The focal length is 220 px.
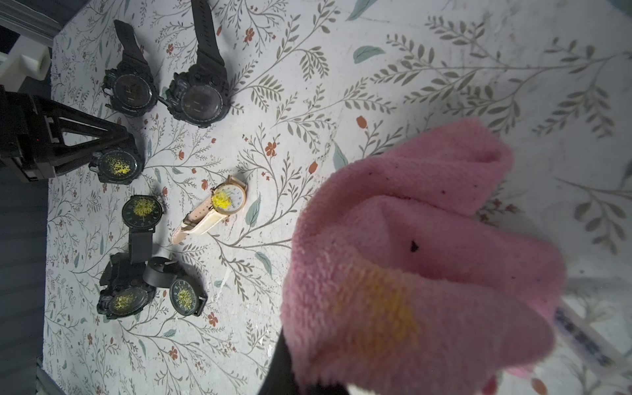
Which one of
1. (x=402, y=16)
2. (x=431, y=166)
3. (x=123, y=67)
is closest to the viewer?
(x=431, y=166)

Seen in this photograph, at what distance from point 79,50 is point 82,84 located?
74mm

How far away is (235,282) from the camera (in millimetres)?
225

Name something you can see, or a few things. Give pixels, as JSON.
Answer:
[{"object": "bunched pink cloth", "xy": [427, 259]}]

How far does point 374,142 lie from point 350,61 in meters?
0.064

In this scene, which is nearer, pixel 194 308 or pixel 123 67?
pixel 194 308

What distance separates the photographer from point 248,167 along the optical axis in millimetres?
222

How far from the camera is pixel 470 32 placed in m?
0.137

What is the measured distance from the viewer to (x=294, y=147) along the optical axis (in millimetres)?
196

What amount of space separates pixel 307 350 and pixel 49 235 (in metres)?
0.722

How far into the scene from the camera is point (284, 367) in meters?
0.063

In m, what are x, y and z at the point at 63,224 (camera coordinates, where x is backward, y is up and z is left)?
(-0.458, -0.059, 0.502)

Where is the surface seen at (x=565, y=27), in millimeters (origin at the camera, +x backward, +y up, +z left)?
(-117, 82, -138)

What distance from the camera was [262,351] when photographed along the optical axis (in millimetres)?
207

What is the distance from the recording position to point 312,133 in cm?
18.8

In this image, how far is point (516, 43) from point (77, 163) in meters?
0.421

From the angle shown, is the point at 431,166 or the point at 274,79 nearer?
the point at 431,166

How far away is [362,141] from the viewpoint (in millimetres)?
168
